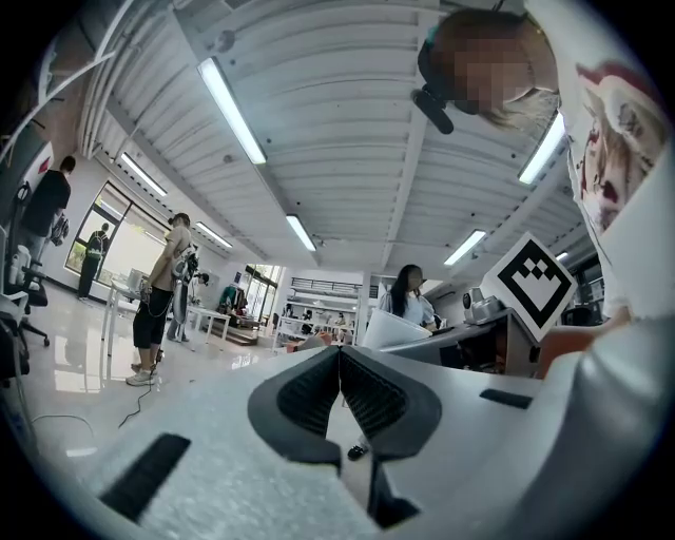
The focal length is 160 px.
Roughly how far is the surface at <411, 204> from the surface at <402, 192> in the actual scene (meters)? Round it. 0.45 meters
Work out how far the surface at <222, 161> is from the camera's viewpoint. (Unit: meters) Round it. 1.84 meters
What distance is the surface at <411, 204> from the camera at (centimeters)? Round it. 227 centimeters
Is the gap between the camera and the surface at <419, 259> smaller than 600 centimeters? yes
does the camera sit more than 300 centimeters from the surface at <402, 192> no
